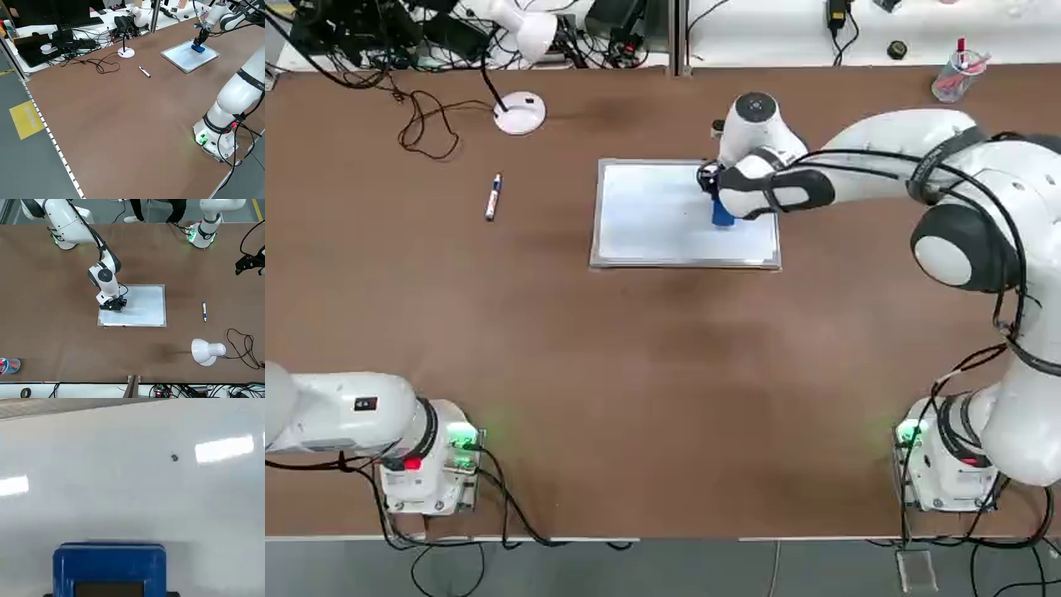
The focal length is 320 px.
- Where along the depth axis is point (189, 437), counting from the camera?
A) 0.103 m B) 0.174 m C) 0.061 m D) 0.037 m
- B
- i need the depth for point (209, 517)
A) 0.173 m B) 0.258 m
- A
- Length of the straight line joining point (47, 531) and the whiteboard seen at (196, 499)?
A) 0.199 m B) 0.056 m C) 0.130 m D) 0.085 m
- D
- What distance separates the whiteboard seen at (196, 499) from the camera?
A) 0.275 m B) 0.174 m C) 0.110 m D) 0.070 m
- B
